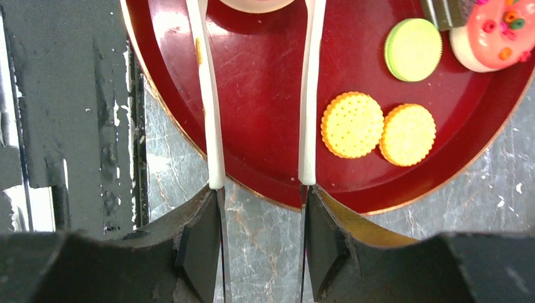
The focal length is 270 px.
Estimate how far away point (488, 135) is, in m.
0.22
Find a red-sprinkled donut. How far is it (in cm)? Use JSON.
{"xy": [498, 35], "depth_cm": 18.9}
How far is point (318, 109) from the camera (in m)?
0.20
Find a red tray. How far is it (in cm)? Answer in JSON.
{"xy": [265, 126], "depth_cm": 19.2}
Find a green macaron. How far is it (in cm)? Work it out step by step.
Location: (413, 48)
Opposite edges: (412, 17), (412, 81)
Size in pixels = 81 - 17 = 64 px
Physical size ~ 4.5 cm
Depth = focal length * physical size / size in pixels = 270 * 4.5 / 64 = 19.0 cm
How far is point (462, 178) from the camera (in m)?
0.25
